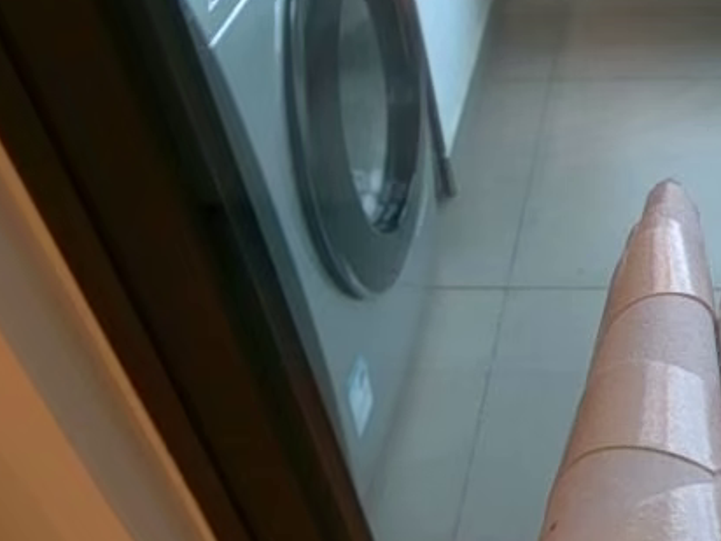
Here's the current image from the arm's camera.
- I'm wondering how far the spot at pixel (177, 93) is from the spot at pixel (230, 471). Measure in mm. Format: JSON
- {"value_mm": 378}
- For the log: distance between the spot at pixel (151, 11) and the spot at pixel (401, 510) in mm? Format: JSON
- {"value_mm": 555}
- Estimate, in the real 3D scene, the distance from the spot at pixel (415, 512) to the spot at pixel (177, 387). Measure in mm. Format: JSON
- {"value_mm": 285}
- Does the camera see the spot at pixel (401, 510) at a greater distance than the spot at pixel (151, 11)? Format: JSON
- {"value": true}
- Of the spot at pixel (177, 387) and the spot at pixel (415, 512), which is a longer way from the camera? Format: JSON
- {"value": "spot at pixel (415, 512)"}
